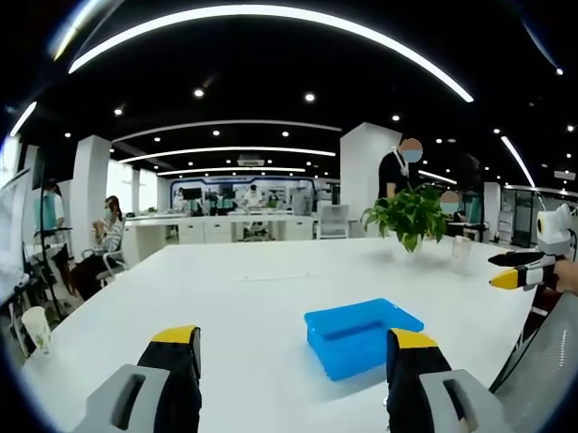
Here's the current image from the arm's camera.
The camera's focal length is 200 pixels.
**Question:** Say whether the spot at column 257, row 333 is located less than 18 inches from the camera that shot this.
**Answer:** Yes

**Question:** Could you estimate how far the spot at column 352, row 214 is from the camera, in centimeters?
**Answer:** 360.9 centimeters

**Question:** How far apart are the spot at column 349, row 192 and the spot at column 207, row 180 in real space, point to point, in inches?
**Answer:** 165.8 inches

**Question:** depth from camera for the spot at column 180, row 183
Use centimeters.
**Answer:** 563.3 centimeters

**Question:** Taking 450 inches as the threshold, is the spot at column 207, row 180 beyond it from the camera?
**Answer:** No

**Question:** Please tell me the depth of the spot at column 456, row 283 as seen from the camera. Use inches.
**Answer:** 18.0 inches

